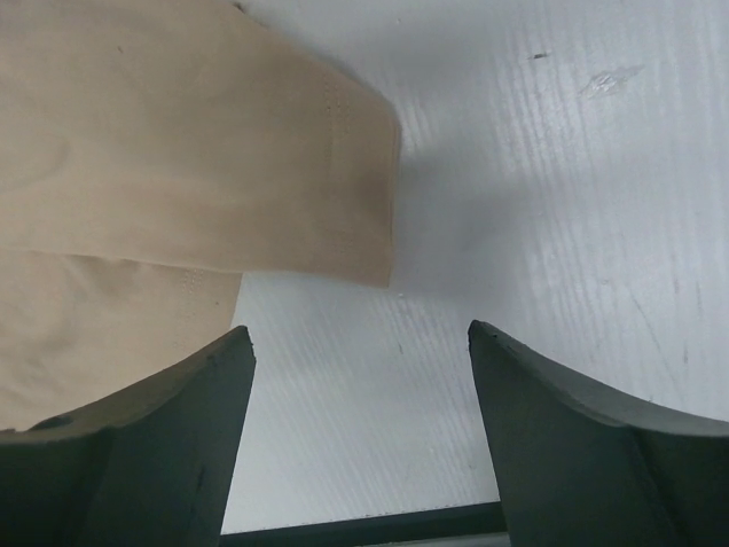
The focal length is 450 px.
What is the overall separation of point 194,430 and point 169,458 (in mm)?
12

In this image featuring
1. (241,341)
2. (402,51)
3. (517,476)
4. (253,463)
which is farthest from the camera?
(253,463)

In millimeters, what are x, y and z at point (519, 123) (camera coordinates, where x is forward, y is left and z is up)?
(154, -54, 52)

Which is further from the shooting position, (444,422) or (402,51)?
(444,422)

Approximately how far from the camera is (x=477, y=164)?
160mm

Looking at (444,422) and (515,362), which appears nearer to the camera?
(515,362)

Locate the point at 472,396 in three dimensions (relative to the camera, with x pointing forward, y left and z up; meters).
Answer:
(0.192, -0.047, -0.053)

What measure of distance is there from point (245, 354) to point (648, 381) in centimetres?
15.6

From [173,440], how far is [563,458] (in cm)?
7.3

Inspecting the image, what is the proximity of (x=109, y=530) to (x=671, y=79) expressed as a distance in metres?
0.186

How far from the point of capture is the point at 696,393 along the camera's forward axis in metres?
0.173

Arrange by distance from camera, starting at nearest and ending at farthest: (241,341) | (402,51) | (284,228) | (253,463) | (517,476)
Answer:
1. (517,476)
2. (241,341)
3. (402,51)
4. (284,228)
5. (253,463)

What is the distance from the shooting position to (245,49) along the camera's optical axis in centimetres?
16.3

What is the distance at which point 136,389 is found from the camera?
0.092 m

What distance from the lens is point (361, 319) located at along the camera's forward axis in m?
0.189

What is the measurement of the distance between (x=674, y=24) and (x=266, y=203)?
15.0 centimetres

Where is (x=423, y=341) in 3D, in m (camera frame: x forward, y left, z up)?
(0.187, -0.025, -0.028)

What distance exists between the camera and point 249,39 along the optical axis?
0.530 feet

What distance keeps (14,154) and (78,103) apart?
41 millimetres

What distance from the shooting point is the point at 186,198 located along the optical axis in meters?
0.188

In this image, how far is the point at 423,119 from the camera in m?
0.159

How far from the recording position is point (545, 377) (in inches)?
3.67

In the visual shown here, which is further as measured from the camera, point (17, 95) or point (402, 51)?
point (17, 95)
